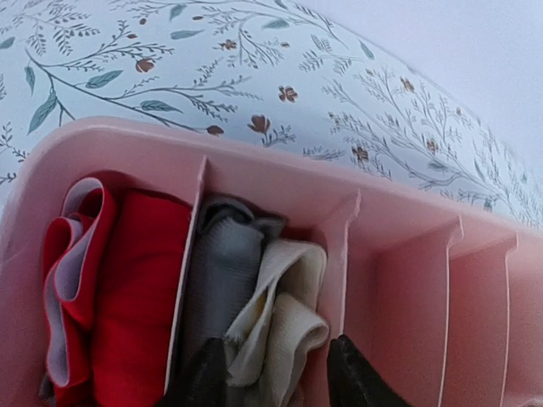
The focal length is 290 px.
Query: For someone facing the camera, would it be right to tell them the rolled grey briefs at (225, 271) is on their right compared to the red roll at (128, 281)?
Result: No
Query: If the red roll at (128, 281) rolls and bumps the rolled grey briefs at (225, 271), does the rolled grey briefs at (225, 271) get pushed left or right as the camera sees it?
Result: Right
